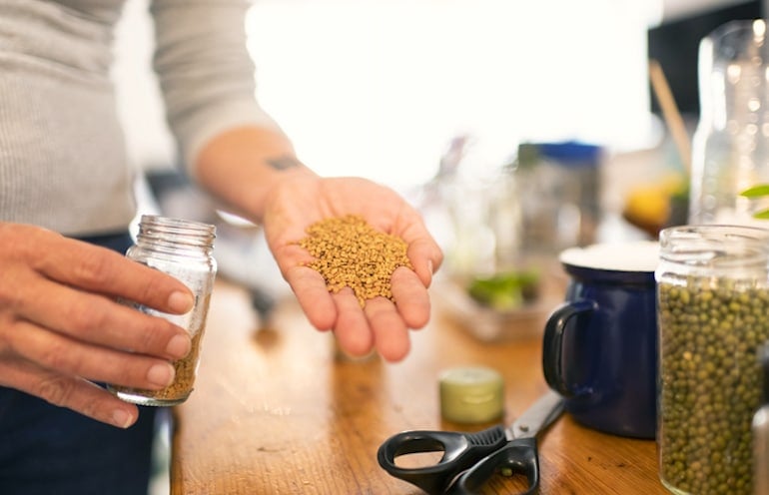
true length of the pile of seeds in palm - 60 mm
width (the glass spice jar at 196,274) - 46 mm
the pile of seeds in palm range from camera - 605 mm
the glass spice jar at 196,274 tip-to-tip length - 98 mm
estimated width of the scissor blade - 15 mm
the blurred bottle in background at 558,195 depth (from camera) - 1115 mm
